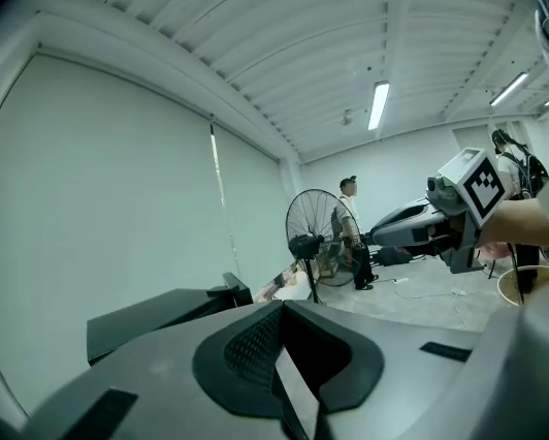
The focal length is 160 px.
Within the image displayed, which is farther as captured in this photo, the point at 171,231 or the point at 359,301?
the point at 359,301

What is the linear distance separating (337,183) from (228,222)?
2.786 m

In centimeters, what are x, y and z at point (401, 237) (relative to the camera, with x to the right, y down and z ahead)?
(16.6, 2.1, 16.8)

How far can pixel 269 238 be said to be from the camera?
2038 mm

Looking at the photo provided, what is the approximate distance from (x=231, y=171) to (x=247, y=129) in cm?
71.6

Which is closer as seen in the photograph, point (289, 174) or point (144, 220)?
point (144, 220)

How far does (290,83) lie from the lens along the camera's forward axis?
1.494 m

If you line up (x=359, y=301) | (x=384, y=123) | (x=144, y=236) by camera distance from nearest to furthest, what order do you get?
(x=144, y=236)
(x=359, y=301)
(x=384, y=123)

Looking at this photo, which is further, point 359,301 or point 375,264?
point 375,264

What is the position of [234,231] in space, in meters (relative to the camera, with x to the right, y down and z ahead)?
(-0.377, 0.112, 1.450)

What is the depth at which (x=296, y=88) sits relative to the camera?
5.202 ft

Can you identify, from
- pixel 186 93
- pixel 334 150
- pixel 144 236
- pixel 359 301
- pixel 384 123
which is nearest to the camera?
pixel 144 236

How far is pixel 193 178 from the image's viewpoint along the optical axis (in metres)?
1.133

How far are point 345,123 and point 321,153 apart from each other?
1.340 meters

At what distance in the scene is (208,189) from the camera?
1262 mm

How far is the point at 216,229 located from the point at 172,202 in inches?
16.44

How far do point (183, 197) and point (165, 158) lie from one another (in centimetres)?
30.5

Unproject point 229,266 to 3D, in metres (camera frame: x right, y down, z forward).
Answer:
(-0.388, 0.404, 1.282)

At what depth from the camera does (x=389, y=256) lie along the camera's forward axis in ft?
7.802

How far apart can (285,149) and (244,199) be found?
162.4 cm

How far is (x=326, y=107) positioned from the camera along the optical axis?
2013 millimetres

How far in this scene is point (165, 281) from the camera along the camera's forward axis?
769 millimetres

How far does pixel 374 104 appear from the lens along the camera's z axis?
1.627m
